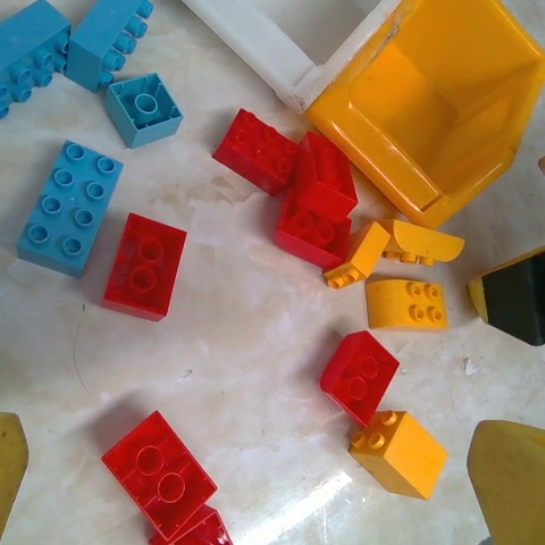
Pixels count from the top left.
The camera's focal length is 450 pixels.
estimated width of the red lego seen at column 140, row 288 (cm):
3.1
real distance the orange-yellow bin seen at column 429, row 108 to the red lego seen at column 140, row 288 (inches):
12.4
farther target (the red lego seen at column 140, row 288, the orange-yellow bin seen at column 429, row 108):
orange-yellow bin
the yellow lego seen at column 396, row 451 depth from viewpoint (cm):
24.7
